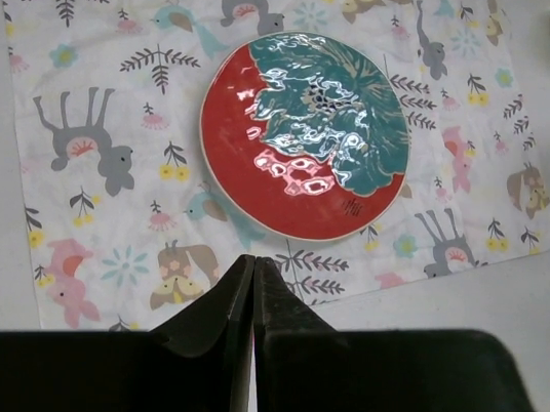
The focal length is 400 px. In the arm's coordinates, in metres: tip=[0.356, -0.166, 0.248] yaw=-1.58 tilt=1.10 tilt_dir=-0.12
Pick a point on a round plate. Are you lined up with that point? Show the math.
Round plate: at (304, 131)
Where the gripper would land if it went straight down: (210, 286)
Error right in the image ~ 0.090 m
Error up in the image ~ 0.155 m
Image right, in the arm's axes = (cos(yaw), sin(yaw)) = (cos(-1.58), sin(-1.58)) = (-0.009, -1.000)
Image up, in the arm's axes = (-sin(yaw), cos(yaw)) = (1.000, -0.009)
Move = error right * image right + error up * image up = 0.090 * (-0.009, -1.000) + 0.155 * (1.000, -0.009) = (0.154, -0.091) m
New position = tip + move = (0.356, -0.166) + (0.154, -0.091) = (0.510, -0.257) m
Length of the move = sqrt(0.154**2 + (-0.091)**2) = 0.179 m
Lined up (within 0.02 m)? 0.179 >= 0.02, so no
